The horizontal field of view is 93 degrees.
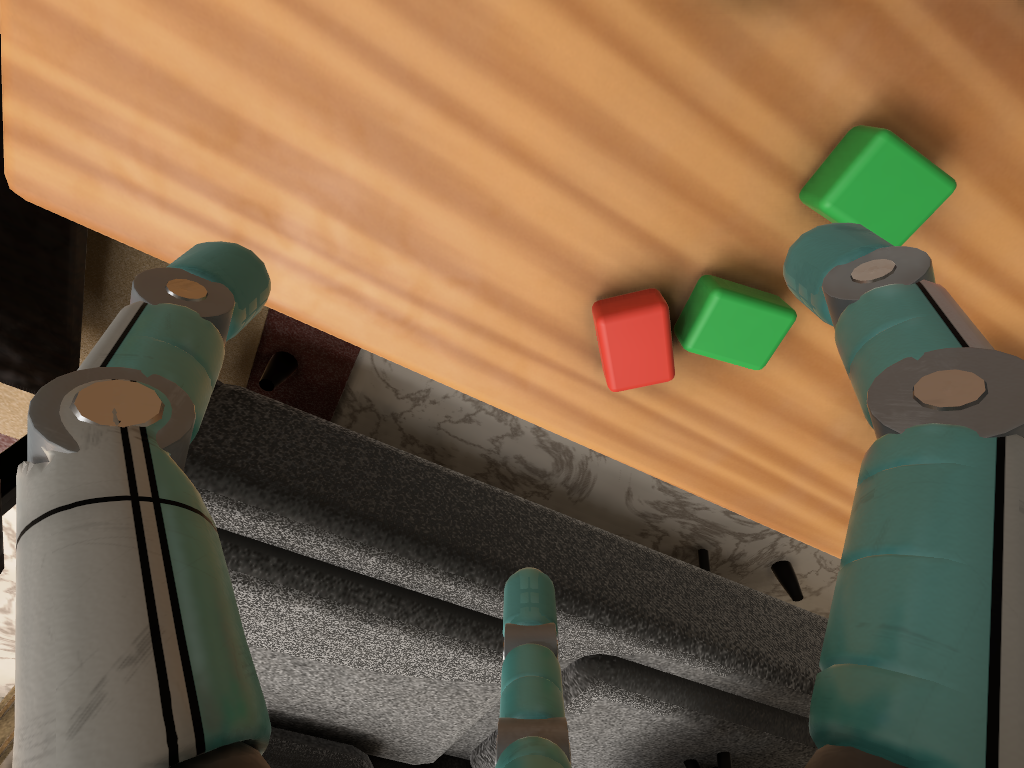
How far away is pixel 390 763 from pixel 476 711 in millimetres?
384

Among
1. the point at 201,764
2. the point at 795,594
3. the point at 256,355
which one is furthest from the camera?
the point at 795,594

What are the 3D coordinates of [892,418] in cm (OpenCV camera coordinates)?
(5.0, 0.5, 6.5)

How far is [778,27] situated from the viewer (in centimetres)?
21.8

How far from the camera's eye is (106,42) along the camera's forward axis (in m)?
0.225

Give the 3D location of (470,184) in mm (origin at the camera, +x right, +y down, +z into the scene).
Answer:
(-22, -104, 255)

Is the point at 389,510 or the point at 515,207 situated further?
the point at 389,510

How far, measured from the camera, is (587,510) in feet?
5.110

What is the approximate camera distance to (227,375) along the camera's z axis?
1.281 meters

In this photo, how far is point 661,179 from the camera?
0.830ft

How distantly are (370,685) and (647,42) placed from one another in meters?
1.270

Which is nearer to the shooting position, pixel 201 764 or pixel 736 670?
pixel 201 764

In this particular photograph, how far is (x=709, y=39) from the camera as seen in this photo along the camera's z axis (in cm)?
22.1

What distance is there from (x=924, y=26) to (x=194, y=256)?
0.305 m

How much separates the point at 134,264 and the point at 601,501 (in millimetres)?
1377

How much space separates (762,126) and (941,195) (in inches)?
3.45

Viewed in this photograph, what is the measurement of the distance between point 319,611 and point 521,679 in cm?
97.2

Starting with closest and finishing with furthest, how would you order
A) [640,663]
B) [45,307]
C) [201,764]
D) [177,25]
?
1. [201,764]
2. [177,25]
3. [45,307]
4. [640,663]

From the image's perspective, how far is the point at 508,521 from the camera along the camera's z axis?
3.737 ft

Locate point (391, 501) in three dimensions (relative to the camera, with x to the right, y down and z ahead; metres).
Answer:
(-0.250, 0.244, 1.018)

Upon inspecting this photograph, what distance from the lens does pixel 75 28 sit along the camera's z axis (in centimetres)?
22.2

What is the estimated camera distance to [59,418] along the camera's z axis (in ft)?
0.200

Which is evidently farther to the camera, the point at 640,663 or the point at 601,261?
the point at 640,663
